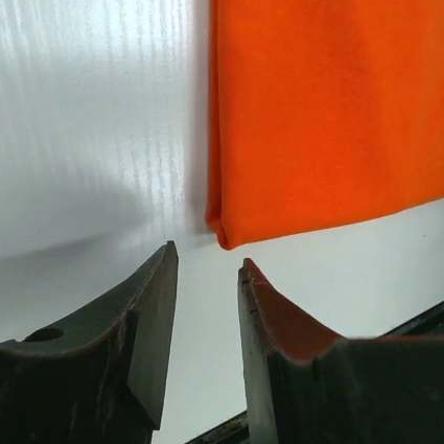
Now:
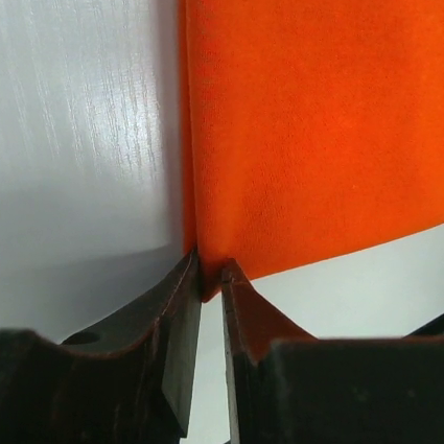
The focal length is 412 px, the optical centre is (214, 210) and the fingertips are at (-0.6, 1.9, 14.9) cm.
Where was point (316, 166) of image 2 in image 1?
[308, 147]
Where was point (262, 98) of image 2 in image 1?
[269, 89]
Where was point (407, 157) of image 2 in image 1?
[376, 146]
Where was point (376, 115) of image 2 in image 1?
[349, 110]
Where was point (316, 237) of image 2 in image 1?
[312, 206]
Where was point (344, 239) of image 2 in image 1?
[333, 210]
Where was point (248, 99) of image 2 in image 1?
[259, 88]
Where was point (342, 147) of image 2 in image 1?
[326, 134]
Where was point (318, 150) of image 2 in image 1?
[309, 135]
